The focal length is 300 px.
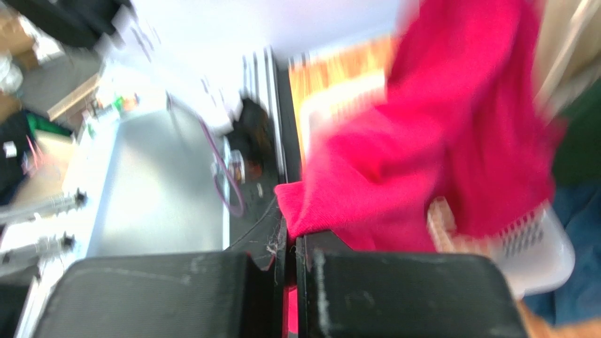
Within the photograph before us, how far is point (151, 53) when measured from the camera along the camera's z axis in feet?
1.291

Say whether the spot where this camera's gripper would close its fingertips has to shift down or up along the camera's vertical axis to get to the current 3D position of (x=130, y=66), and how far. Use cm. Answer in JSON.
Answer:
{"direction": "up", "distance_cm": 15.0}

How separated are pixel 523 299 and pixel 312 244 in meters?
0.435

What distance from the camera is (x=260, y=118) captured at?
1.689ft

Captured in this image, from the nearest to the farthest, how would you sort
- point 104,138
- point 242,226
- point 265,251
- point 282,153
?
point 265,251, point 242,226, point 282,153, point 104,138

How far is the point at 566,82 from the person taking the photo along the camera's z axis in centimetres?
40.5

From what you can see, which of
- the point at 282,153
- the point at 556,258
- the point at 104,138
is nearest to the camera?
the point at 556,258

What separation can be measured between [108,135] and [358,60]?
689mm

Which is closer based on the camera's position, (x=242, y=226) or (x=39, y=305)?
(x=242, y=226)

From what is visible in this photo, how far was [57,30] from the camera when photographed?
336mm

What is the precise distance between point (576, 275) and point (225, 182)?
0.555 meters

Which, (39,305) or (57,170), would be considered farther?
(57,170)

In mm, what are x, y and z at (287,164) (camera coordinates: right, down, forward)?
(-19, -7, 611)

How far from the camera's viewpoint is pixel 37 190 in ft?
2.725

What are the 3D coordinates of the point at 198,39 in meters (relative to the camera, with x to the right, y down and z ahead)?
(-0.242, -0.316, 0.742)

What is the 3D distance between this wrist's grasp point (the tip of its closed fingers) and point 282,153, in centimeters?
47.6

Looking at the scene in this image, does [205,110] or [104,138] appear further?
[104,138]

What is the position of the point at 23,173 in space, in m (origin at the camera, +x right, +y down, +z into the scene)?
(-0.813, 0.016, 0.890)

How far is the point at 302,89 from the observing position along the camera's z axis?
0.689m

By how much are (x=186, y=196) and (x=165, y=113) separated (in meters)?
0.284

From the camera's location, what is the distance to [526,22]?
18.5 cm

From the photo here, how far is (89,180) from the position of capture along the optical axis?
0.760 m

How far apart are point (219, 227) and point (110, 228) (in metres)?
0.282

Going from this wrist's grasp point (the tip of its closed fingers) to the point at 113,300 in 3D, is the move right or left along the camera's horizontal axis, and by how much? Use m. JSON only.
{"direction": "left", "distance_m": 0.018}

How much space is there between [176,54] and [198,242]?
0.340 meters

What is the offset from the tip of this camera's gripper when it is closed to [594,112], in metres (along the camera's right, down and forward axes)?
(0.273, -0.068, 0.125)

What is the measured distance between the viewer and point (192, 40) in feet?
2.436
